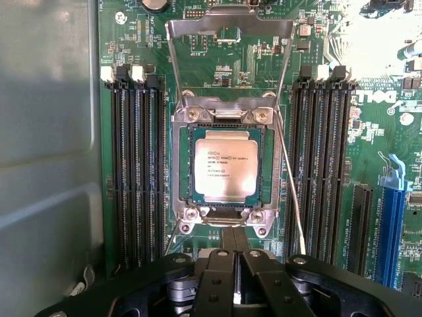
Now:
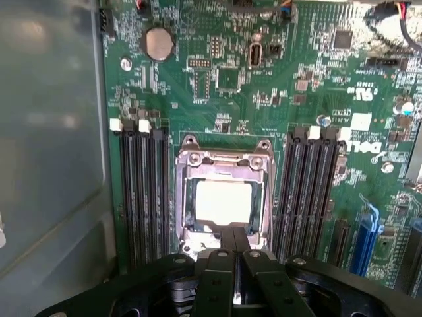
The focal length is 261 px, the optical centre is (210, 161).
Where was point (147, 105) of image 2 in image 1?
[142, 60]
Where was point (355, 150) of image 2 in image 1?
[368, 101]
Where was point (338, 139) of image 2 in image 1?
[349, 81]
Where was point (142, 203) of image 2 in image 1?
[134, 172]
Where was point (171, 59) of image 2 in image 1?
[167, 11]
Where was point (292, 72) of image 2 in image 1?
[293, 18]
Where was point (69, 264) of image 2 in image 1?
[42, 222]
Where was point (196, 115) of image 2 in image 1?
[194, 69]
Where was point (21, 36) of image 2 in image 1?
out of view
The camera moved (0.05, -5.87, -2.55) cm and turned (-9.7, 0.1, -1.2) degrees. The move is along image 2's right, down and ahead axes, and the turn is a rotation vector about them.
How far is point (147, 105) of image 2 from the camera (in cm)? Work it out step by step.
Match in image 1: (142, 60)
Lens distortion: small
With the camera's turn undone = (142, 60) rotated by (9.7, -0.1, 1.2) degrees = (138, 3)
Parallax in y = 3 - 105 = -102 px
Pixels from centre = 3 - 161 = -158 px
Depth = (focal length * move down - pixels from centre * move ahead) / parallax = (261 * (-5.87) - (-158) * (-2.55)) / (-102) = (-1532.07 - 402.9) / (-102) = -1934.97 / (-102) = 19.0 cm
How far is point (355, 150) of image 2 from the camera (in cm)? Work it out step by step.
Match in image 1: (368, 101)
Lens distortion: small
With the camera's turn undone = (368, 101) rotated by (9.7, -0.1, 1.2) degrees = (378, 56)
Parallax in y = 56 - 150 = -94 px
Pixels from centre = 56 - 161 = -105 px
Depth = (focal length * move down - pixels from centre * move ahead) / parallax = (261 * (-5.87) - (-105) * (-2.55)) / (-94) = (-1532.07 - 267.75) / (-94) = -1799.82 / (-94) = 19.1 cm
